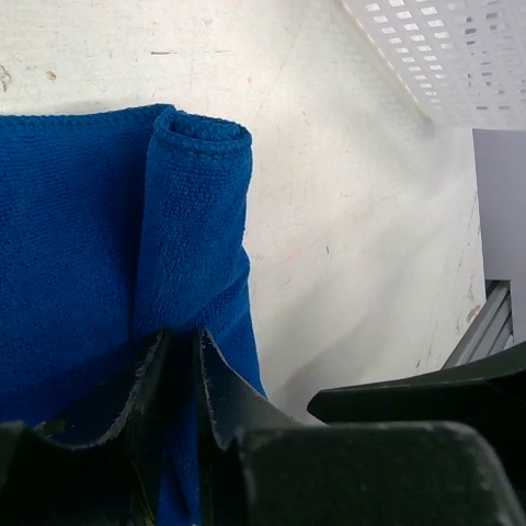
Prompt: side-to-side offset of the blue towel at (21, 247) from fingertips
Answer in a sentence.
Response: To be in line with the blue towel at (21, 247), the fingertips should slide 1.7 inches to the left.

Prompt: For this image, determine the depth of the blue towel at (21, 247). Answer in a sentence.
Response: From where the picture was taken, the blue towel at (21, 247) is about 4.7 inches away.

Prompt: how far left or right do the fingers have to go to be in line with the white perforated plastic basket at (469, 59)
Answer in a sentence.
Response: Measured sideways from the fingers, the position of the white perforated plastic basket at (469, 59) is 6.4 inches to the right.

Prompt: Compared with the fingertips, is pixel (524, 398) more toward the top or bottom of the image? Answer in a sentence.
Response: Pixel (524, 398) is closer to the bottom edge than the fingertips.

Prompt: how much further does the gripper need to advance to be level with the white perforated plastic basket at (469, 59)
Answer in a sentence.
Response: The approach depth from the fingertips to the white perforated plastic basket at (469, 59) is about 6.7 inches.

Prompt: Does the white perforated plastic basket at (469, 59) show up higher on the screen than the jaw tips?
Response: Yes.

